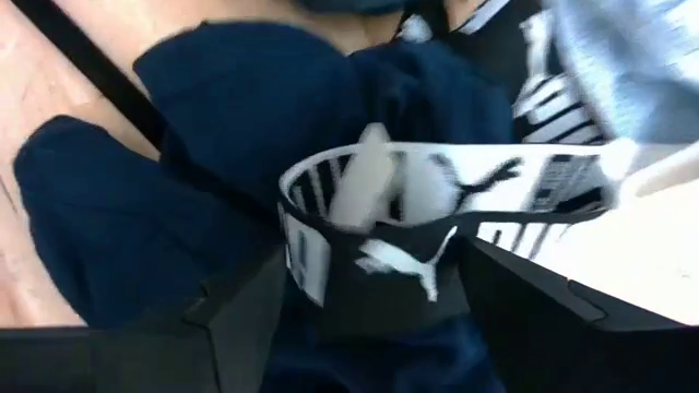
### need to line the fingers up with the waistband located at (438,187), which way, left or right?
right

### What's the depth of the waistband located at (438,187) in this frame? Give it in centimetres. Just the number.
11.2

